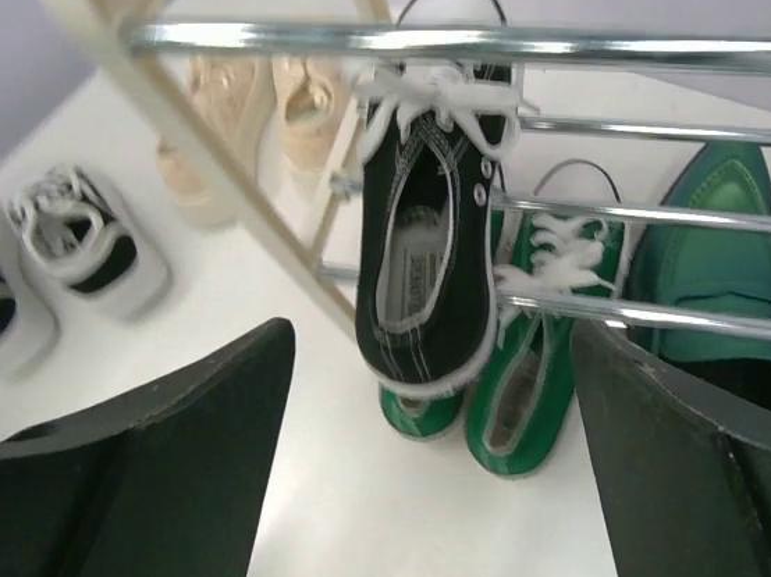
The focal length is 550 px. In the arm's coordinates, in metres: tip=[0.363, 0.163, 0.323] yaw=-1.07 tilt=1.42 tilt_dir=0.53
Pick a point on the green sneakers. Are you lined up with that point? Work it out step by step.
Green sneakers: at (522, 363)
Going straight down, the gripper lands at: (498, 478)
Error right in the image ~ 0.021 m
Error up in the image ~ 0.067 m
Image right, in the arm's axes = (cos(yaw), sin(yaw)) = (cos(-1.07), sin(-1.07)) = (0.480, -0.877)
Image up, in the arm's axes = (-sin(yaw), cos(yaw)) = (0.877, 0.480)
Move = error right * image right + error up * image up = 0.021 * (0.480, -0.877) + 0.067 * (0.877, 0.480) = (0.069, 0.014) m
Goal = tip + move = (0.363, 0.163) + (0.069, 0.014) = (0.432, 0.177) m
Distance to move = sqrt(0.069**2 + 0.014**2) = 0.070 m
Lined up (within 0.02 m)? 0.070 >= 0.02, so no
